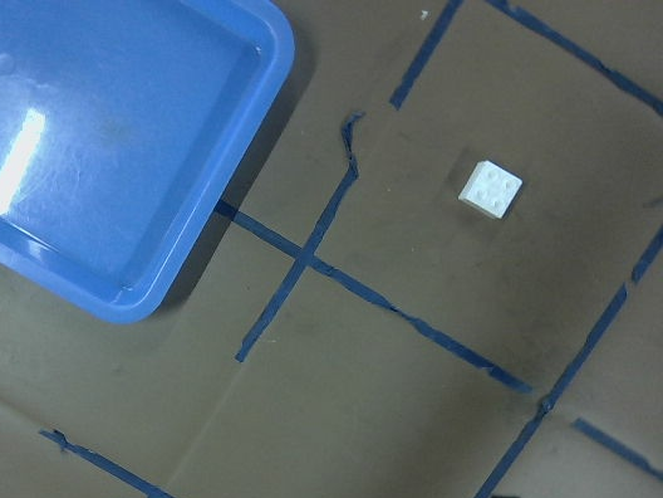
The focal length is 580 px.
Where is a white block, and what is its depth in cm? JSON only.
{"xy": [491, 189], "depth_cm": 44.2}
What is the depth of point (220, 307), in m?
0.480
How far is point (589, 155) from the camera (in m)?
0.456
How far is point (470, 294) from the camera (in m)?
0.475
